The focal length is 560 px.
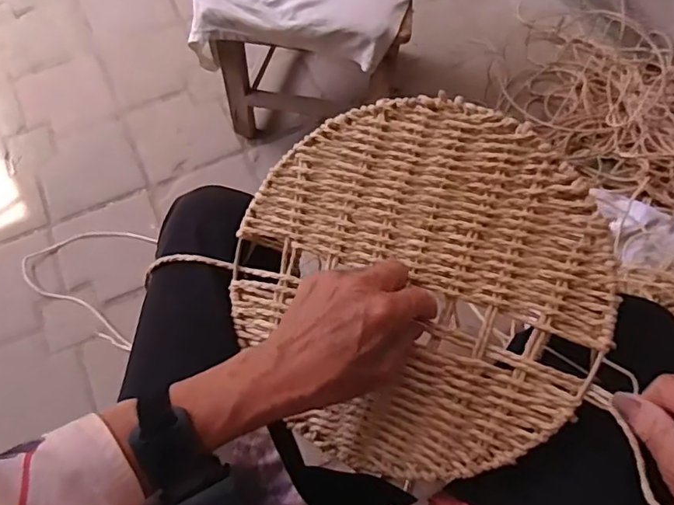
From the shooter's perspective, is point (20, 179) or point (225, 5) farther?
point (20, 179)

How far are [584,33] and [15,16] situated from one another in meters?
1.36

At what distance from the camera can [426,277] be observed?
0.43 m

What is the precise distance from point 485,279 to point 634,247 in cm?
78.4

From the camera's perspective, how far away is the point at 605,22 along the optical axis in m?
1.25

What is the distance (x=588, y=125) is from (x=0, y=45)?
4.405 ft

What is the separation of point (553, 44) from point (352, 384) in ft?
3.64

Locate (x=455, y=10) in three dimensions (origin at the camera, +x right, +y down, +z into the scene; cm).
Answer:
(27.5, -56.7, 131.1)

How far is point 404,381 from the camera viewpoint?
1.401ft

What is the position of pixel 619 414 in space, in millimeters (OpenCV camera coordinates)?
(191, 110, 394)

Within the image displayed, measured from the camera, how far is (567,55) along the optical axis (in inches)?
50.08

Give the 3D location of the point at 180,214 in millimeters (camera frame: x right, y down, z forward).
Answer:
(-146, -35, 508)

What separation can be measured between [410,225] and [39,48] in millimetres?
1216

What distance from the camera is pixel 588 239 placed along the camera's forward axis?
408mm

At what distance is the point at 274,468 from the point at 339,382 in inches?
4.94

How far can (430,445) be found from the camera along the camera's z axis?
0.42 meters

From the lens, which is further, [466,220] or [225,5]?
[225,5]

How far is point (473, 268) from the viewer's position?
0.42m

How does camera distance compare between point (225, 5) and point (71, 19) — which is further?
point (71, 19)

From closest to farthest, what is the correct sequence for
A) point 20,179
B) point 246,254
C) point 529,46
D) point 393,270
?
point 393,270 < point 246,254 < point 20,179 < point 529,46

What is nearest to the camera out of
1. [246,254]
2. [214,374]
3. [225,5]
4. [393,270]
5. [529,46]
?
[214,374]

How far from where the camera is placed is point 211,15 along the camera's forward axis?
2.847 ft

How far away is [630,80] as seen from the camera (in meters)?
1.22
